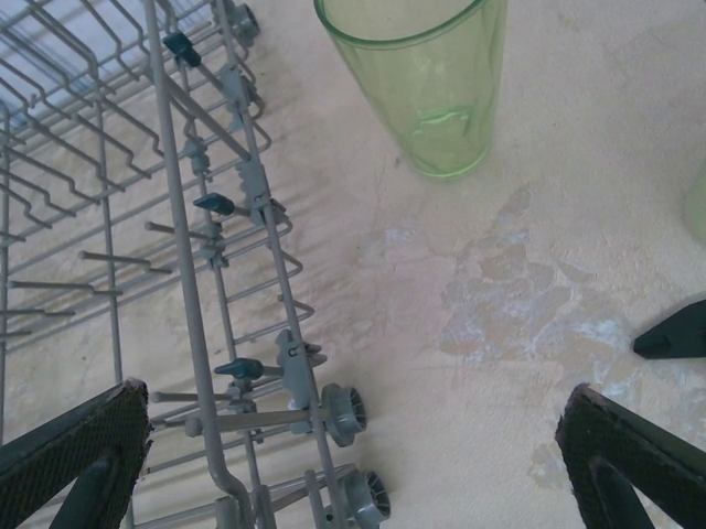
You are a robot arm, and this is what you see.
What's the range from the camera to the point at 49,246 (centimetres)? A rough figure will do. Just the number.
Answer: 40
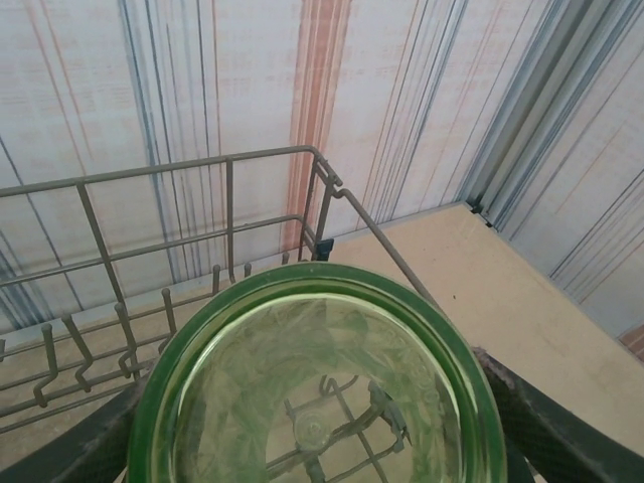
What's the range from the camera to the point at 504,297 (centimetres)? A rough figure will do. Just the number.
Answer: 43
